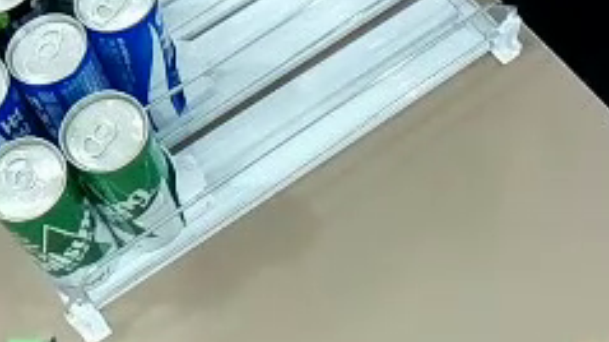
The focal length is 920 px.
<question>How far is the rack @ [314, 14] away from the green can @ [110, 146]?
A) 0.247 m B) 0.121 m</question>
<answer>A</answer>
<question>What's the green can @ [110, 146]'s width?
A) 0.048 m B) 0.186 m C) 0.095 m</question>
<answer>A</answer>
<question>Would you say the green can @ [110, 146] or the rack @ [314, 14] is farther from the camera?
A) the green can B) the rack</question>
<answer>B</answer>
